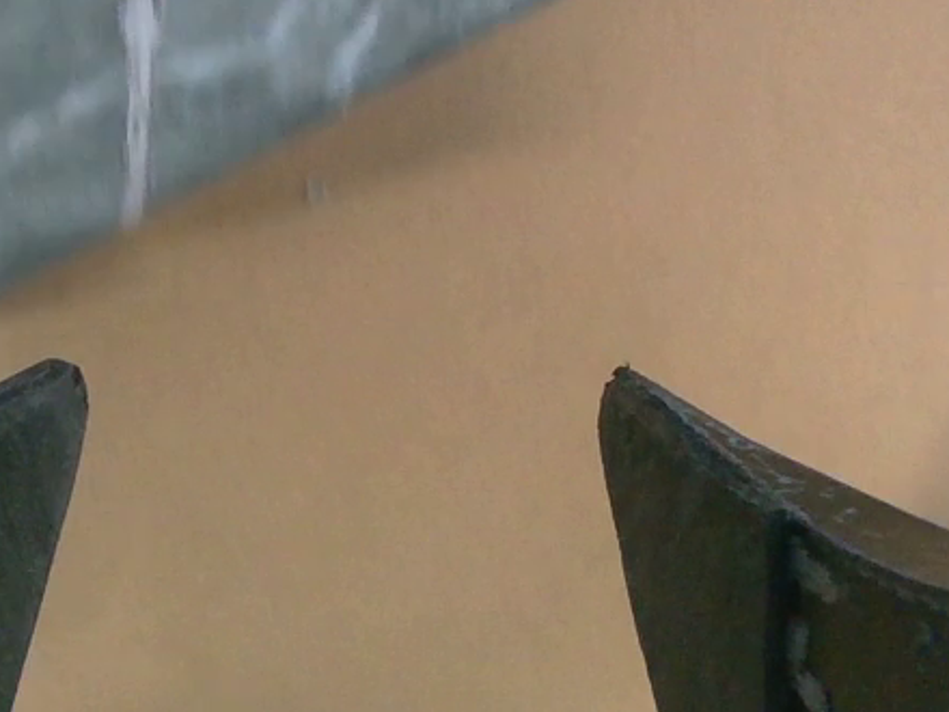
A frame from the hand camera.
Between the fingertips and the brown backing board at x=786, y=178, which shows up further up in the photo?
the brown backing board at x=786, y=178
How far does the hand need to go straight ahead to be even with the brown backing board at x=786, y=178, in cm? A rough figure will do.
9
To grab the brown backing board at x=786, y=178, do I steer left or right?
right
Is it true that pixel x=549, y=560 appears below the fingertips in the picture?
yes
